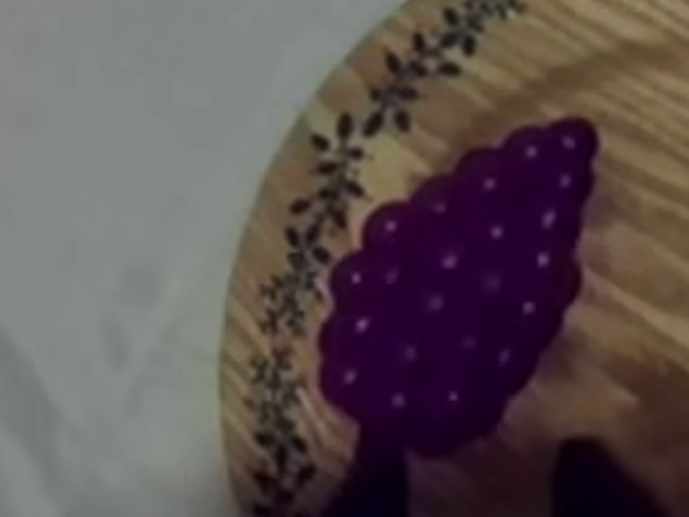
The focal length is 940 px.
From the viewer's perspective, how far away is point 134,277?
38.0 centimetres

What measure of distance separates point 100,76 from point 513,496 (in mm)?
245

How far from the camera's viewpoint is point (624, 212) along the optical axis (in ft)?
1.011

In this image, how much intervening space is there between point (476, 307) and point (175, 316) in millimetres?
124

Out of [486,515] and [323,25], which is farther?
[323,25]

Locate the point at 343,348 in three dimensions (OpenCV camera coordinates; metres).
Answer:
(0.000, 0.032, 0.338)

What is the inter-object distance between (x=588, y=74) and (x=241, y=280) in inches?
5.88

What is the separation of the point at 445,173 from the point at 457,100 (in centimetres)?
2.8

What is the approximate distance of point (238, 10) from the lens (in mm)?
376

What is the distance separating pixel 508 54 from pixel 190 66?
13.3 centimetres

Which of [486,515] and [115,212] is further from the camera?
[115,212]

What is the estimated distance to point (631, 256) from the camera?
30.6 cm

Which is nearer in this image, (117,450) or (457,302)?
(457,302)

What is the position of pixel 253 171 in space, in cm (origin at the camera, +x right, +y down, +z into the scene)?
(-3.6, -3.4, 36.5)

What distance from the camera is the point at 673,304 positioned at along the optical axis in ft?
0.981

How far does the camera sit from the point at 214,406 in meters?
0.360

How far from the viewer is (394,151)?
34.2 centimetres

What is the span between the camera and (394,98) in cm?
34.3

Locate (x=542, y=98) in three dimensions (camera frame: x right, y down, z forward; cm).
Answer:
(6.9, -5.7, 32.3)

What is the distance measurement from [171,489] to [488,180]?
6.85 inches

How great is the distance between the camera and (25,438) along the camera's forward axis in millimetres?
394
